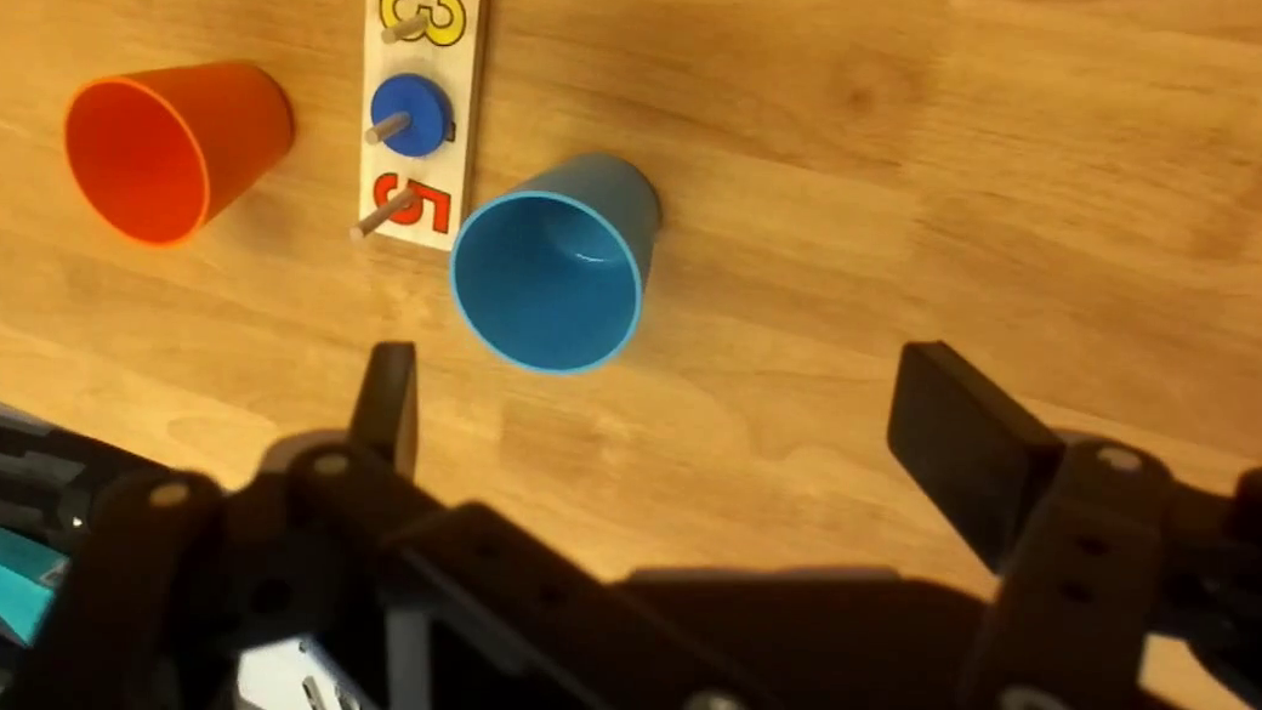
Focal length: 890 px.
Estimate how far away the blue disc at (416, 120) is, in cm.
38.7
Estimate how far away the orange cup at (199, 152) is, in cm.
40.1
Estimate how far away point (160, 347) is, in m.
0.558
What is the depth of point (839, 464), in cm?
42.3
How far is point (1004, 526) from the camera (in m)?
0.129
